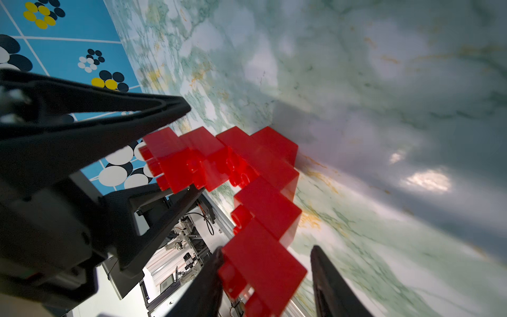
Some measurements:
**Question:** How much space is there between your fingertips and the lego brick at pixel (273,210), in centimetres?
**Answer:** roughly 2.8 cm

